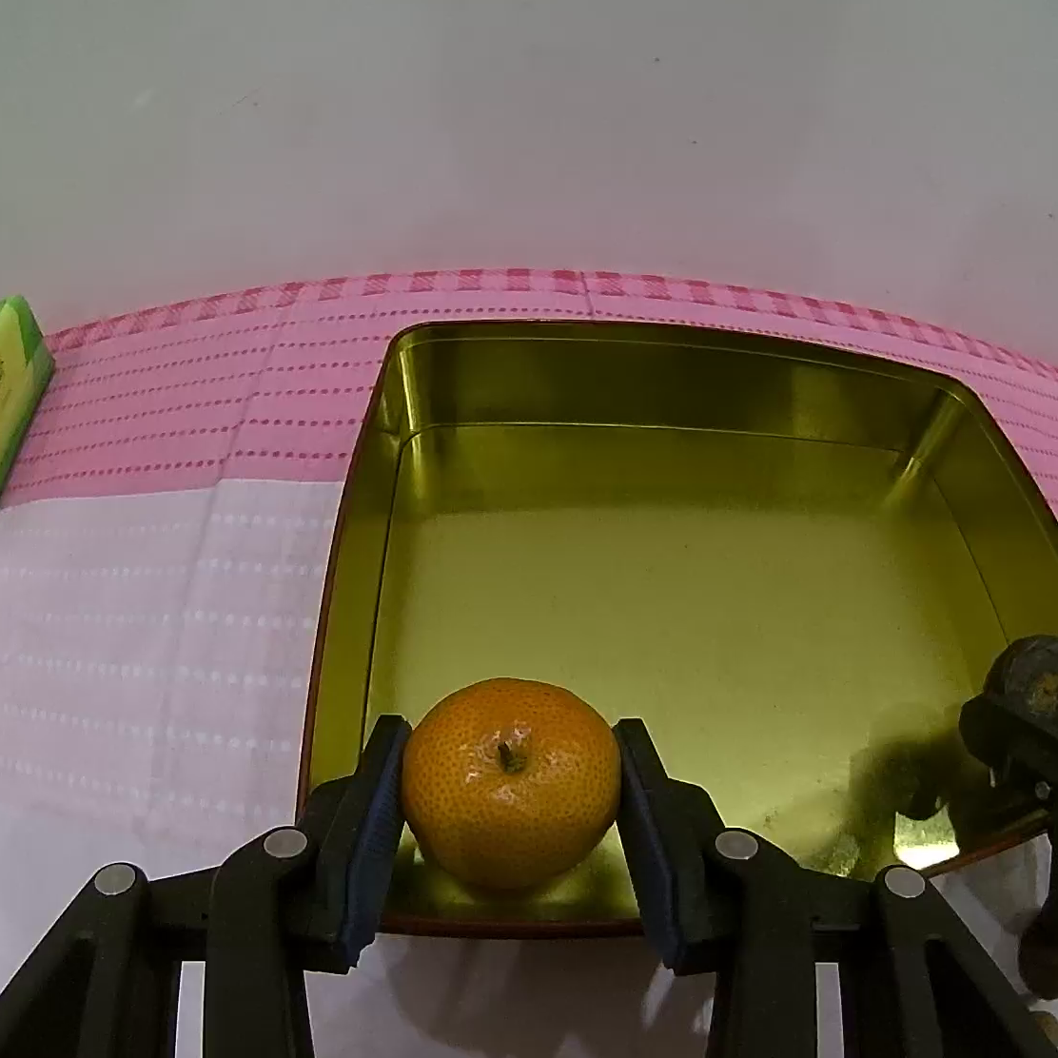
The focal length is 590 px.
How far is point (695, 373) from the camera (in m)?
0.197
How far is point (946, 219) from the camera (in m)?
0.228
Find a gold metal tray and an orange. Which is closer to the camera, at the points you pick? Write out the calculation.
Gold metal tray: pixel (776, 551), depth ≈ 19.0 cm
Orange: pixel (512, 766), depth ≈ 9.3 cm
Compare the depths: 9.3 < 19.0
Closer to the camera: orange
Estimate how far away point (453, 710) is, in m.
0.102
